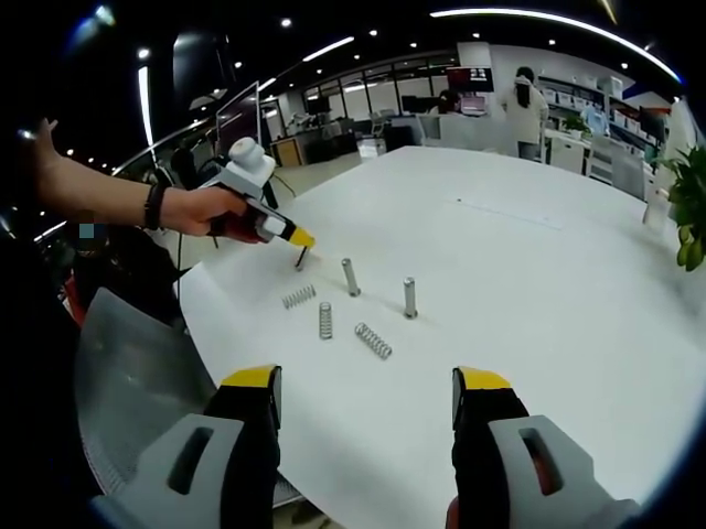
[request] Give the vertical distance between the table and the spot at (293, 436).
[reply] It's 0mm up.
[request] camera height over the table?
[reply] It's 229mm up.
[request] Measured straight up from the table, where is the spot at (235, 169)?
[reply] It's 200mm up.
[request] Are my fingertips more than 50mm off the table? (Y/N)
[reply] Y.
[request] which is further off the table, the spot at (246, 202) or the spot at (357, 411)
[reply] The spot at (246, 202) is higher.
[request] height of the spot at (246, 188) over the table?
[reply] It's 169mm up.
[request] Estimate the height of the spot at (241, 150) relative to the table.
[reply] It's 223mm up.
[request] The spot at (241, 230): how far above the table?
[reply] Its height is 112mm.
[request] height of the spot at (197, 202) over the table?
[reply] It's 184mm up.
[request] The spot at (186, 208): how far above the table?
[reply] It's 185mm up.
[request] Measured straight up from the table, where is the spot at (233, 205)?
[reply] It's 156mm up.
